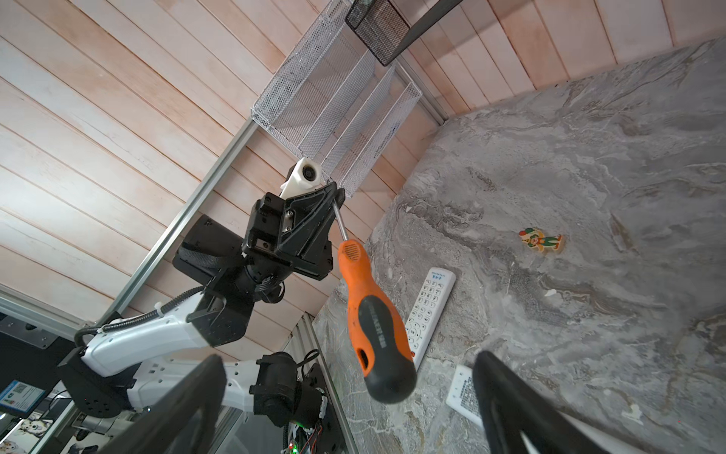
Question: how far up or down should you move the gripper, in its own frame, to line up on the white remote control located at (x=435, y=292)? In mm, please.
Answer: 193 millimeters down.

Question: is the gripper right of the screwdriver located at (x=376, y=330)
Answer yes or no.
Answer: No.

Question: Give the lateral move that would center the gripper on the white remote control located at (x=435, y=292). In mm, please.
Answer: 149 millimeters right.

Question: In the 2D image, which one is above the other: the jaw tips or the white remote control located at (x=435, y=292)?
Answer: The white remote control located at (x=435, y=292).

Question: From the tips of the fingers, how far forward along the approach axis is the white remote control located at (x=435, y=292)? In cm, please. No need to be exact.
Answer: Around 26 centimeters.

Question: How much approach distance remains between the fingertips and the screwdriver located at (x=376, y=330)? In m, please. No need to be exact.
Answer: Around 0.03 meters.

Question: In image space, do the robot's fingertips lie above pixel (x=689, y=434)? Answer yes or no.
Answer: Yes.

